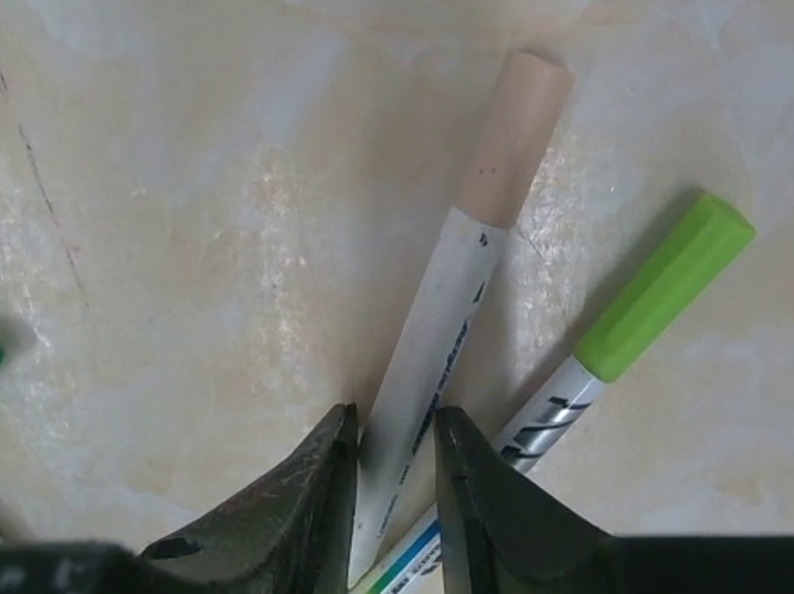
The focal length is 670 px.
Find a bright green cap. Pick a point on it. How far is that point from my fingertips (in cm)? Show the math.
Where the fingertips would meet: at (398, 415), depth ~ 14.9 cm
Bright green cap: at (712, 232), depth ~ 12.5 cm
Forward = object depth - fingertip depth = 12.5 - 14.9 = -2.4 cm
Right of the fingertips ~ 6.0 cm
Down from the fingertips ~ -3.7 cm
Distance = sqrt(forward**2 + right**2 + down**2) = sqrt((-2.4)**2 + 6.0**2 + (-3.7)**2) = 7.4 cm
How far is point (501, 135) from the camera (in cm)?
12.7
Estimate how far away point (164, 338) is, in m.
0.147
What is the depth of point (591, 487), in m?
0.157
